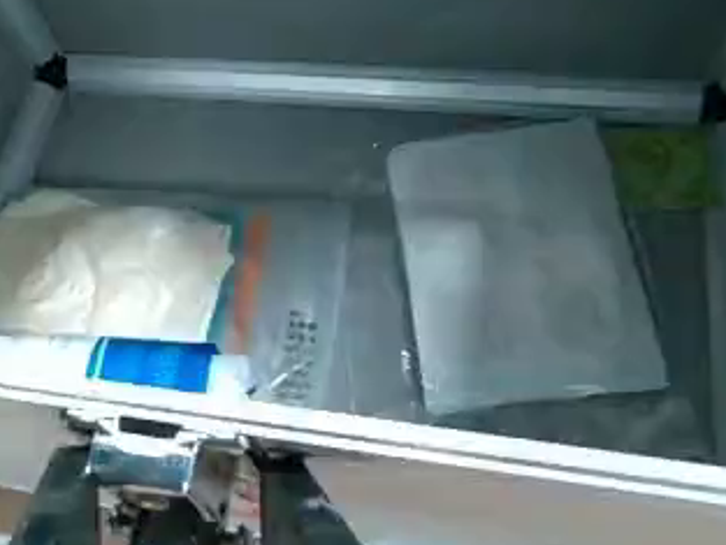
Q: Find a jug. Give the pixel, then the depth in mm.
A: I'd need a view that shows the jug, and this one doesn't.
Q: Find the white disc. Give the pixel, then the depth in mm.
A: I can't see the white disc here.
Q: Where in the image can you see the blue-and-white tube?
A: (154, 362)
